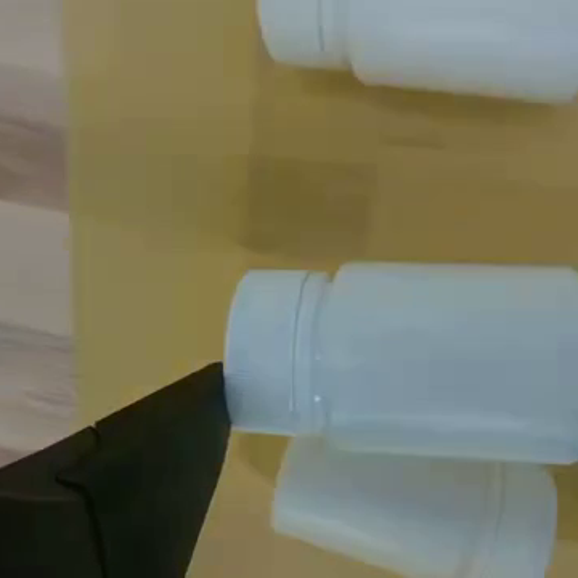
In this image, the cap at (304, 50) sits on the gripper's left.
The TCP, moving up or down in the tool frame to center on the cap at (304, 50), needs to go 6.5 cm up.
